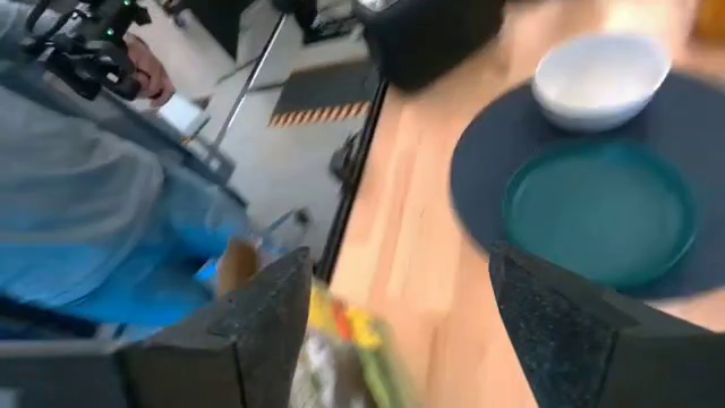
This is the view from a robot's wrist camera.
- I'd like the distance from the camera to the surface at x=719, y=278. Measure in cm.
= 37.0
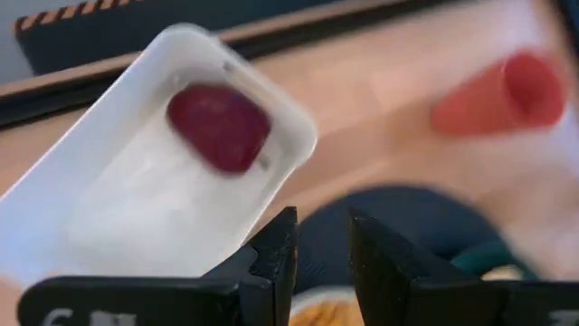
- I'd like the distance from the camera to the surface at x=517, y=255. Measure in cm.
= 33.0
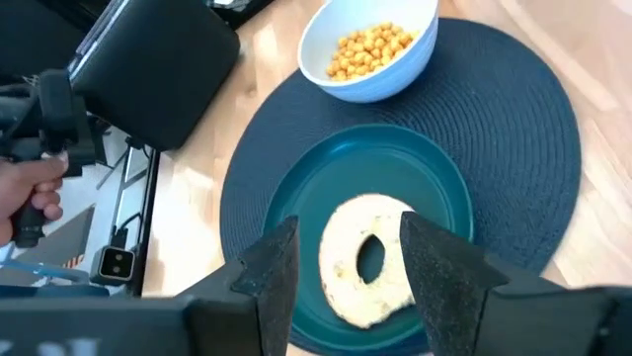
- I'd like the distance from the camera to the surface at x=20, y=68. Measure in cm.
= 60.4
